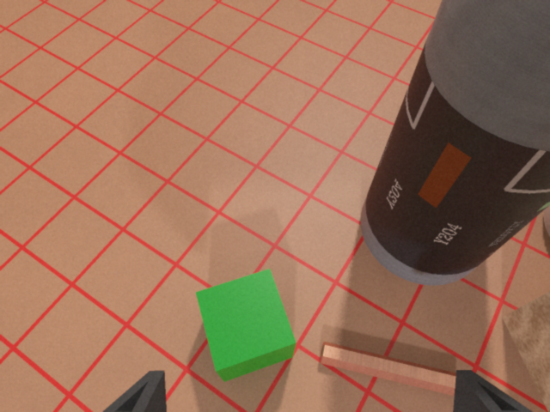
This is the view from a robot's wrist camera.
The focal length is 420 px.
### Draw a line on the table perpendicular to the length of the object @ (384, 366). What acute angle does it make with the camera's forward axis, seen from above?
13 deg

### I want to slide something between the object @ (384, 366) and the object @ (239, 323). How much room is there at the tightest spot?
1.2 cm

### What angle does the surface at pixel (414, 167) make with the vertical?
0 deg

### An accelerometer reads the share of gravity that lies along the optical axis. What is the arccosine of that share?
29 deg

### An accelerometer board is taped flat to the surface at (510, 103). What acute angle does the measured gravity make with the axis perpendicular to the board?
90 deg

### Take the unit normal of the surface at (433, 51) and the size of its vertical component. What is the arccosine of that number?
90 deg

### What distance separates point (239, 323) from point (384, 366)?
6.6 cm

